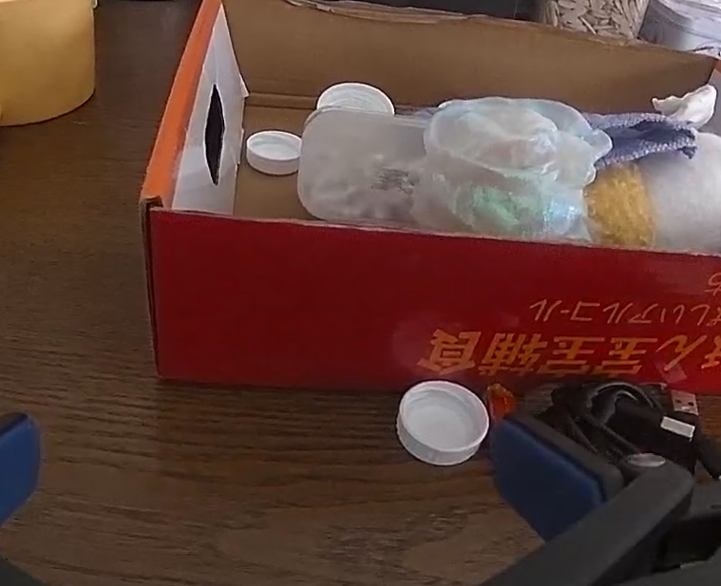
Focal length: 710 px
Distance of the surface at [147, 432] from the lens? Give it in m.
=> 0.214 metres
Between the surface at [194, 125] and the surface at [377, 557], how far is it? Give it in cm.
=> 16.0 centimetres
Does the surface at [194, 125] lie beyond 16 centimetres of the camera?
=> Yes
